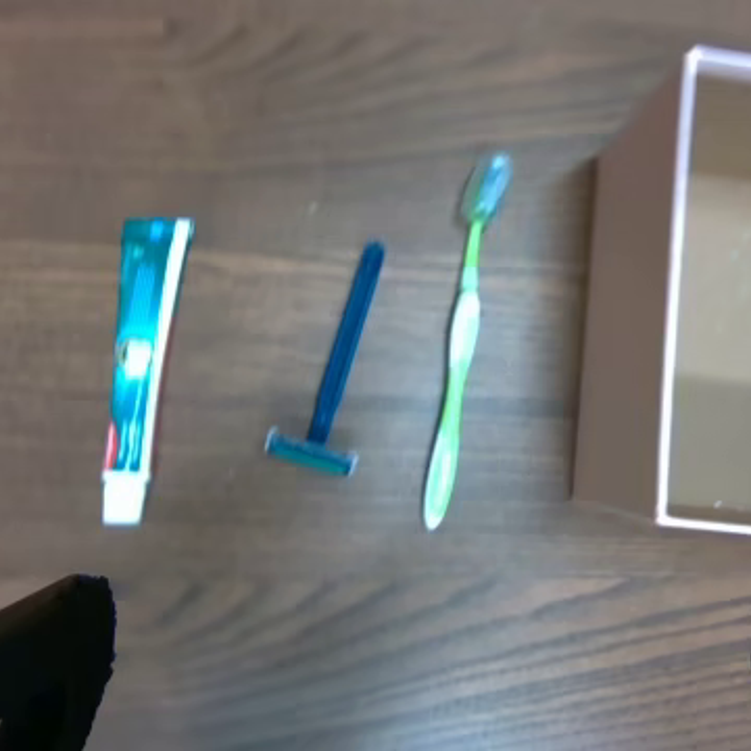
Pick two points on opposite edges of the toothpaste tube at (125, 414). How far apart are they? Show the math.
True size ≈ 14.5 cm
Edges: (106, 524), (160, 220)
Apparent size = √((160 − 106)² + (524 − 220)²) = 309 px
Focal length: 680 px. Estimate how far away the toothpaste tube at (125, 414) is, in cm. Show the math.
Depth = focal length × true size / apparent size = 680 × 14.5 / 309 = 31.9 cm
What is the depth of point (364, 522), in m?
0.331
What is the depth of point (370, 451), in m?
0.335
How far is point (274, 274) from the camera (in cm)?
33.8
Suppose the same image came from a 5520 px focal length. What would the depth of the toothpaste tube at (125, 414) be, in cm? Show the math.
Depth = focal length × true size / apparent size = 5520 × 14.5 / 309 = 259.0 cm
